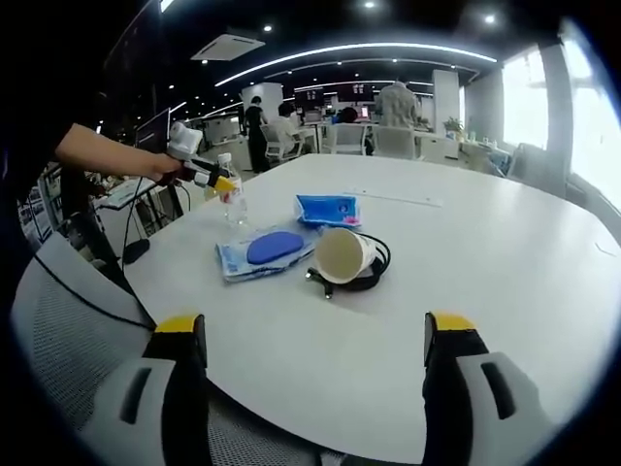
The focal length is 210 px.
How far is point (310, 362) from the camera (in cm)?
19.3
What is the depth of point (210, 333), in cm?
22.7
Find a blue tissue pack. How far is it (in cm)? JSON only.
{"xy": [333, 211], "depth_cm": 44.3}
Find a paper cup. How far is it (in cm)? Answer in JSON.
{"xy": [343, 252], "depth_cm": 25.6}
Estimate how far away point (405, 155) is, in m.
1.86
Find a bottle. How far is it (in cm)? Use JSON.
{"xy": [236, 211], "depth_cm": 46.5}
